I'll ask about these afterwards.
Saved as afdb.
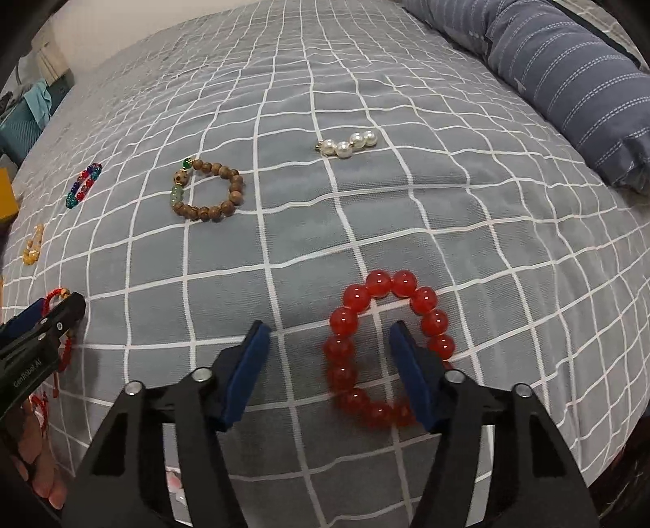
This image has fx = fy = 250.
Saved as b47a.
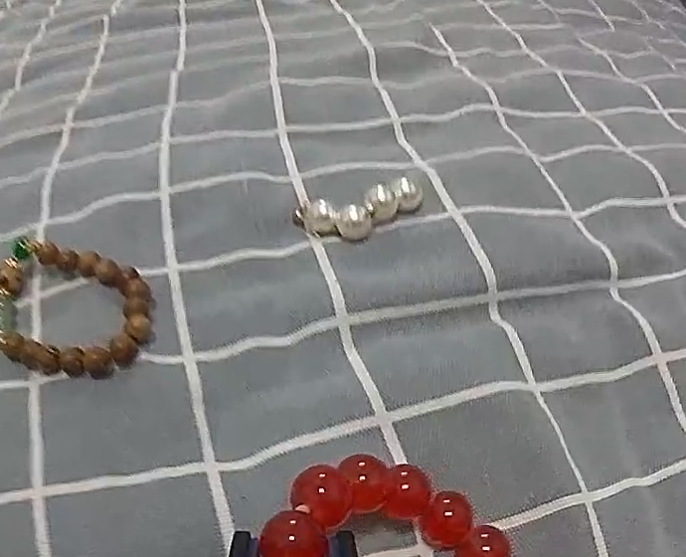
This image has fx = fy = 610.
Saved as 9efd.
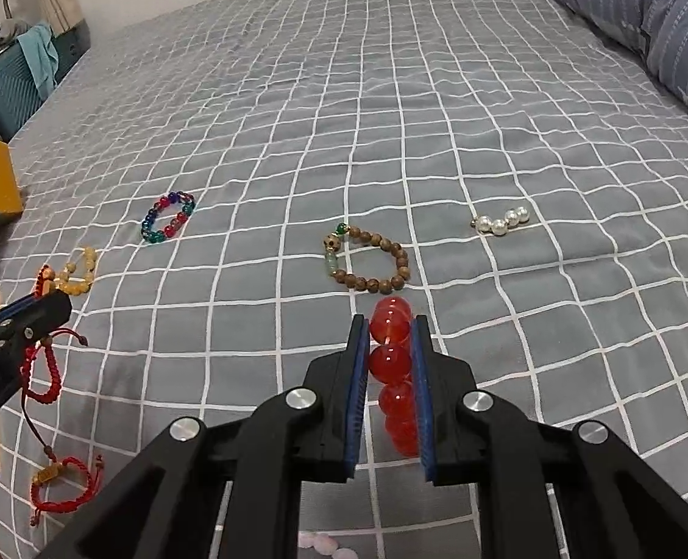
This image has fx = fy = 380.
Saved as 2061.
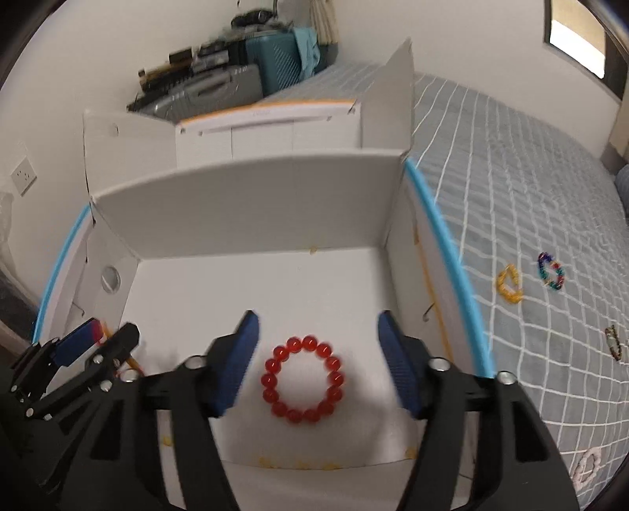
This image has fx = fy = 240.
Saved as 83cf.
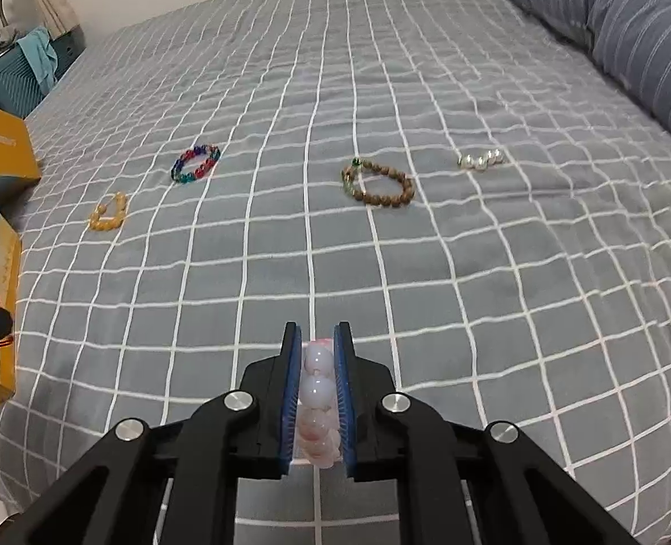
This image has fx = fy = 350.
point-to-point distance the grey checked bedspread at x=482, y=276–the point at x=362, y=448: 7.6 inches.
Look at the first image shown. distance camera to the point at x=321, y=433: 3.8 inches.
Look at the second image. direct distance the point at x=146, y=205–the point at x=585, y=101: 8.4 inches.
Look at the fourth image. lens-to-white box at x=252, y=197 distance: 8.1 inches.
